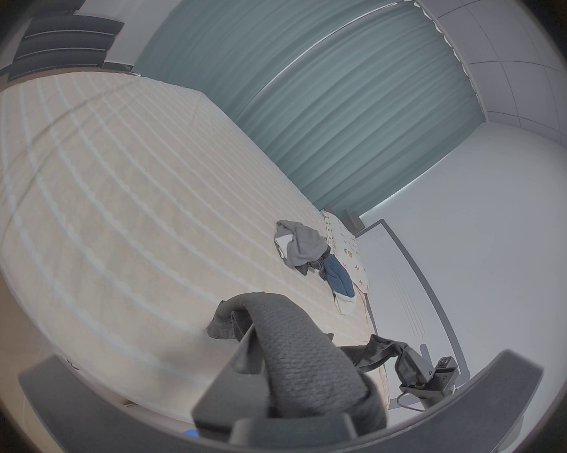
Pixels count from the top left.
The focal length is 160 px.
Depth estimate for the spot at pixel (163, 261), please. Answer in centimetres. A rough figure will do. I'd estimate 26 centimetres.
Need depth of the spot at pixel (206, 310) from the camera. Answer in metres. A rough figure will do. About 0.28 metres from the camera.
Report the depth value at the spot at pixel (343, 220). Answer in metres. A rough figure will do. Roughly 1.84 metres.
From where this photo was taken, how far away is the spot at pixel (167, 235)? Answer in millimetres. Roughly 295 millimetres from the viewpoint.
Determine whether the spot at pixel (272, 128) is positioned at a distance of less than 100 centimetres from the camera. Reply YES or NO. NO.
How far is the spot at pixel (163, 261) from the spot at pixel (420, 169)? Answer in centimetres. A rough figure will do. 225 centimetres or so.
